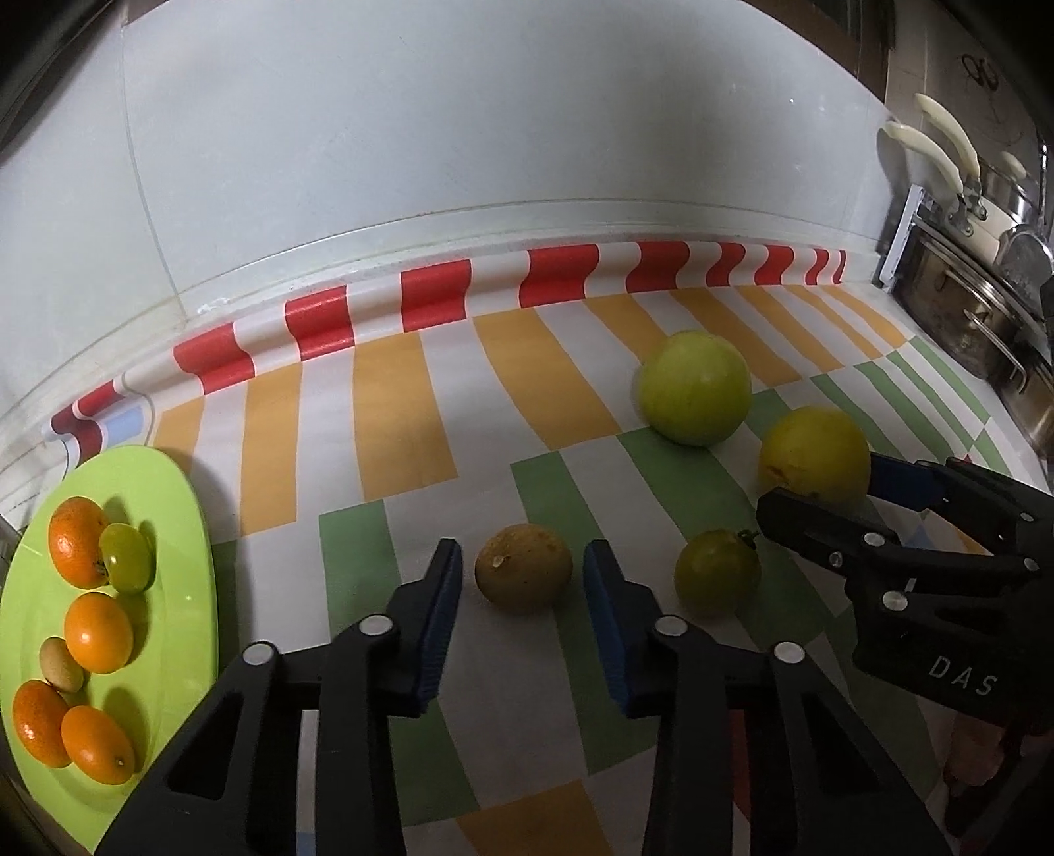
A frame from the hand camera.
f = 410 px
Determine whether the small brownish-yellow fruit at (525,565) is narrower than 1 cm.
No
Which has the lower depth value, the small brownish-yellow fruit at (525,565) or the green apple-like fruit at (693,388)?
small brownish-yellow fruit
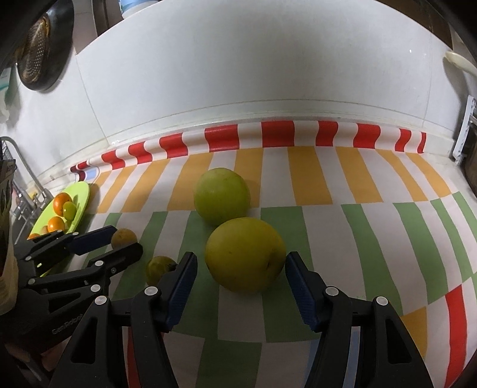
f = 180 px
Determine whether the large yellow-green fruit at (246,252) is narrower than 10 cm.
Yes
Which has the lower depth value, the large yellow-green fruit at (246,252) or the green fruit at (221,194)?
large yellow-green fruit
